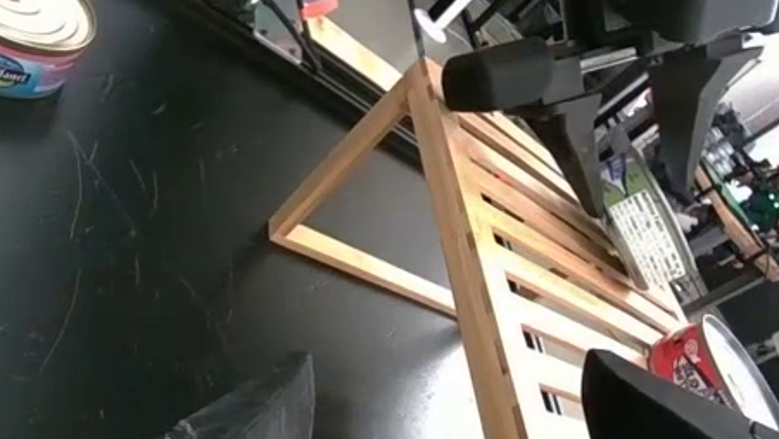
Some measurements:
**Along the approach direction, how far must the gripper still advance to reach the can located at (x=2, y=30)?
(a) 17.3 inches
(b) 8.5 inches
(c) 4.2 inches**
(b) 8.5 inches

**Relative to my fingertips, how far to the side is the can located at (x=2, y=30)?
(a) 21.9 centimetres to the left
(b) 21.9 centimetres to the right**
(a) 21.9 centimetres to the left

